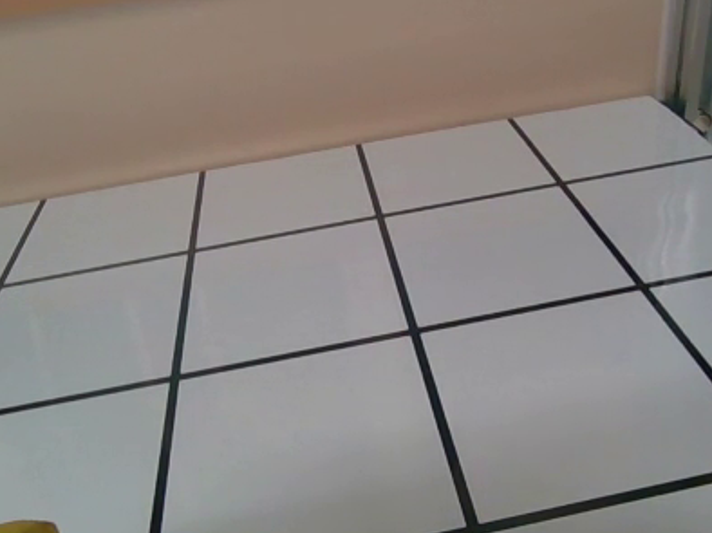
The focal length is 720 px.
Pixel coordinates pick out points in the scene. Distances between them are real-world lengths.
The distance separating the point at (693, 56) and the point at (526, 255) is roughly 0.253 m.
The distance separating the point at (526, 93) and the point at (315, 439) is roughly 0.339 m.
The distance separating the point at (299, 94) and the point at (232, 114) is roughly 0.047 m.
Along the camera's viewing axis, the point at (232, 114) is 0.490 m out.
Comparing the point at (315, 439) with the point at (526, 93), the nearer to the camera is the point at (315, 439).
